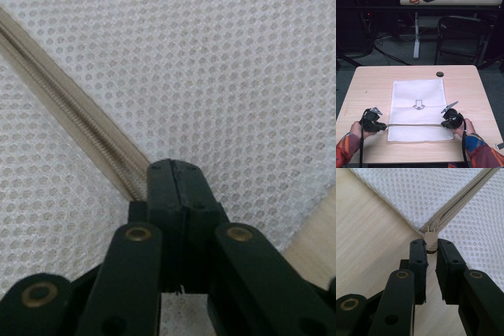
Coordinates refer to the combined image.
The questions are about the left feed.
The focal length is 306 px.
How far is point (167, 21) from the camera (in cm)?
12.3
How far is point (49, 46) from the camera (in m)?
0.117
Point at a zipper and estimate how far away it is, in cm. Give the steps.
Pixel: (80, 105)
Opposite edges: (45, 103), (71, 80)
Span in the image = √((71 - 45)² + (103 - 80)²) = 35 px
Real span ≈ 1.2 cm
Depth = focal length · real span / span in the image = 306 · 1.2 / 35 = 10.5 cm
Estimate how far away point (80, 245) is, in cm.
9.5
